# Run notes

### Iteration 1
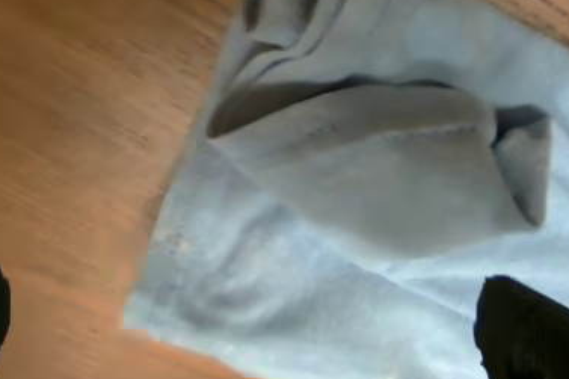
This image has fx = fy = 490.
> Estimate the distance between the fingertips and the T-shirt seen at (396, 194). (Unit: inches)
2.5 in.

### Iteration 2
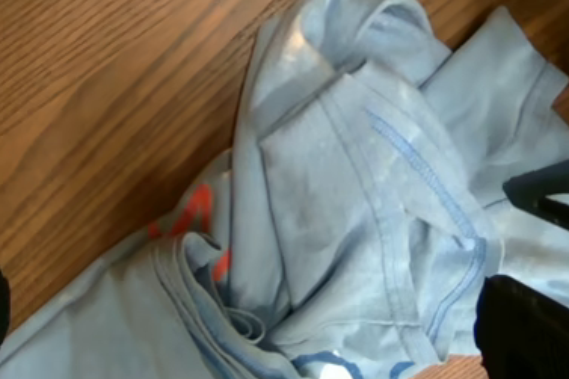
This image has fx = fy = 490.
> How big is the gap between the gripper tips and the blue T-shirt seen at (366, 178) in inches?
6.2 in.
